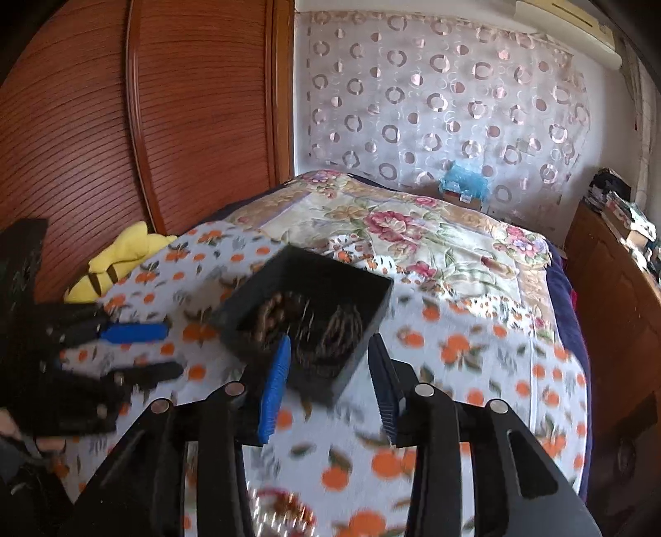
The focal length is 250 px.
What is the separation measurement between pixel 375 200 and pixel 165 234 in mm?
963

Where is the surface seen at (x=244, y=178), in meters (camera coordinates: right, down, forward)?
(-0.408, -0.485, 1.118)

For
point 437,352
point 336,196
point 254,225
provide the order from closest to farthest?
1. point 437,352
2. point 254,225
3. point 336,196

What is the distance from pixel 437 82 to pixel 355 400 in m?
1.984

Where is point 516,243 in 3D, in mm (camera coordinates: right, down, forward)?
(887, -164, 959)

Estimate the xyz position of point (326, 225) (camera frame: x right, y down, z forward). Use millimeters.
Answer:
(-9, -213, 1007)

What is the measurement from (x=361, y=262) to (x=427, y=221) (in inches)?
21.85

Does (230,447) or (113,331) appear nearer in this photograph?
(230,447)

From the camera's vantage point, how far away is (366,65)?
1406 millimetres

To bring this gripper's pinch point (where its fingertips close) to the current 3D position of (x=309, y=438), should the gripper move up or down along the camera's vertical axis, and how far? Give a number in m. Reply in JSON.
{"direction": "down", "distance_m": 0.095}

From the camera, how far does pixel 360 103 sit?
5.371 ft

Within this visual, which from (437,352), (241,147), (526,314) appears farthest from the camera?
(241,147)

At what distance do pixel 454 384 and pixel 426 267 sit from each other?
63.8 centimetres

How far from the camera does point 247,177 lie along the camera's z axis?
3.707 feet

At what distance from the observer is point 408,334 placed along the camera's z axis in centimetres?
26.1

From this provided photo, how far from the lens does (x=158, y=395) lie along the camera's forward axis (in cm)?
19.3

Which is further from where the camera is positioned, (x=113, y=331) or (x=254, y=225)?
(x=254, y=225)

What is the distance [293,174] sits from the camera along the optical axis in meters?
2.265

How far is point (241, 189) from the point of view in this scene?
3.687ft

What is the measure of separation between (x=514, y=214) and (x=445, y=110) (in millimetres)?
920

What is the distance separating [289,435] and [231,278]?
0.716ft

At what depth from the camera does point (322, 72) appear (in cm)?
157.6

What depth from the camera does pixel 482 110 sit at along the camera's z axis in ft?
4.110

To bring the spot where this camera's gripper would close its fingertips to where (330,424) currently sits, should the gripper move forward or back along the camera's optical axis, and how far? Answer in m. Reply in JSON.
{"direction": "forward", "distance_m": 0.060}

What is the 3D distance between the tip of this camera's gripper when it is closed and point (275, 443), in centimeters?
11.8

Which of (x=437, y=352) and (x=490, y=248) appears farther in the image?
(x=490, y=248)

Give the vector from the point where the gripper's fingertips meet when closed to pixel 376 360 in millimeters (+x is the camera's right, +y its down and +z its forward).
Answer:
(18, -3, -30)
